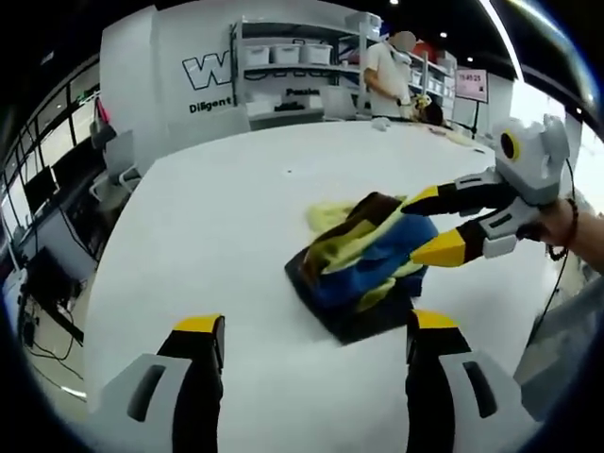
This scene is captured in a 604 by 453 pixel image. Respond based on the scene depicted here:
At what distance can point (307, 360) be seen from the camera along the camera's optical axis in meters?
0.16

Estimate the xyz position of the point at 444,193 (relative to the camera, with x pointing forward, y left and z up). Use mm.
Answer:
(167, -141, 33)

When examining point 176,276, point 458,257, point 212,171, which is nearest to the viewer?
point 458,257

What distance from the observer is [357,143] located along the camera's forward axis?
680 millimetres

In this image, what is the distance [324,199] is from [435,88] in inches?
167.38

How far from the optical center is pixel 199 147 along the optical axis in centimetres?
77.3

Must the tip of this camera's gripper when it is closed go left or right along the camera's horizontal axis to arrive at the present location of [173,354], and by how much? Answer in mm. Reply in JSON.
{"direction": "left", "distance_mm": 50}

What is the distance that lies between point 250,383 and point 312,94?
122.81 inches

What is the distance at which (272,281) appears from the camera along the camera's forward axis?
234 mm

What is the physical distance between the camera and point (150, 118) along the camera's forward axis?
1485mm

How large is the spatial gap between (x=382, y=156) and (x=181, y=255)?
0.60 m

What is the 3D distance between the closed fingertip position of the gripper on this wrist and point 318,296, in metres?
0.06

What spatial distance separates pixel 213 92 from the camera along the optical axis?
6.095 feet

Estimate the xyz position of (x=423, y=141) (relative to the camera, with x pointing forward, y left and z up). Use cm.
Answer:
(82.0, -58.8, 43.2)

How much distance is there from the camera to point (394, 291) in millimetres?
212

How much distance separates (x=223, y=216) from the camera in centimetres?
34.0

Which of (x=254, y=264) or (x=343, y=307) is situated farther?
(x=254, y=264)

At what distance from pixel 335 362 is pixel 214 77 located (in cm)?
276.0

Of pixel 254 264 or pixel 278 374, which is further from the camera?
pixel 254 264

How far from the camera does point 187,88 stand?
1.64 meters

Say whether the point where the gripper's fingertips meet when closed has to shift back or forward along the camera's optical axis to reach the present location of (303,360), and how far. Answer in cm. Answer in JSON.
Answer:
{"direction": "forward", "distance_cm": 3.5}

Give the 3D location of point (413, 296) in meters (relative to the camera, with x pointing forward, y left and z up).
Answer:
(0.207, -0.129, -0.085)

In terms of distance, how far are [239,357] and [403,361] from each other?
163 millimetres

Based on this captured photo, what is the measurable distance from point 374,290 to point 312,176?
0.32 metres

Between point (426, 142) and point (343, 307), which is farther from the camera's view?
point (426, 142)

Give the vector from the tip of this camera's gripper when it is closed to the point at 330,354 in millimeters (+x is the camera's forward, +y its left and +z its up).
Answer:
(40, -26, -73)

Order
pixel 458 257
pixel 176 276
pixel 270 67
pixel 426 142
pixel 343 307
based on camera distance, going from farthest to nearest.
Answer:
pixel 270 67 → pixel 426 142 → pixel 176 276 → pixel 343 307 → pixel 458 257
